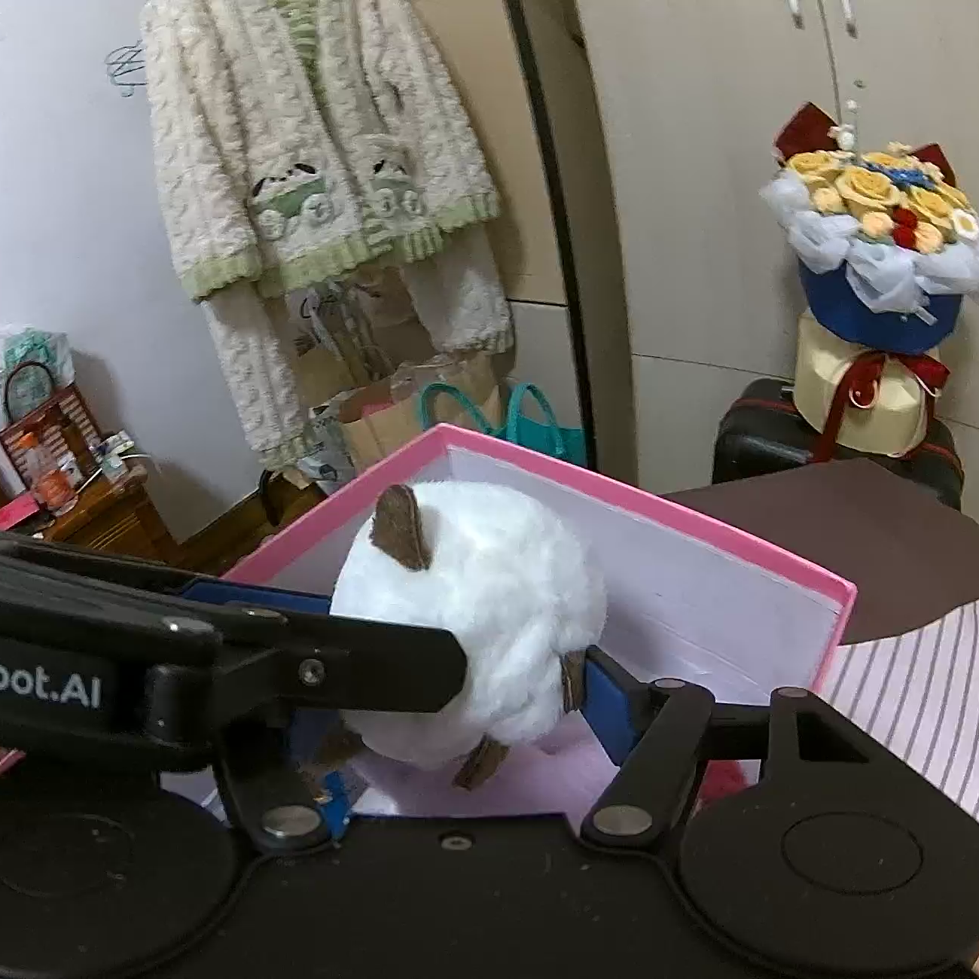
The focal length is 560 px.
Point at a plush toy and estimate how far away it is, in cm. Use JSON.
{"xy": [478, 562], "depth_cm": 11.8}
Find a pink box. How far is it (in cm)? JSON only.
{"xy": [712, 606], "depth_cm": 20.8}
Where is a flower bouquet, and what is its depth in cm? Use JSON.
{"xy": [884, 233], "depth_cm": 33.7}
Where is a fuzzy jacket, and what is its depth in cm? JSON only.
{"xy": [315, 141], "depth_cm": 67.8}
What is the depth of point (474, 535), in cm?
12.1
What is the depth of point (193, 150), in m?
0.59
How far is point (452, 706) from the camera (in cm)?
12.1
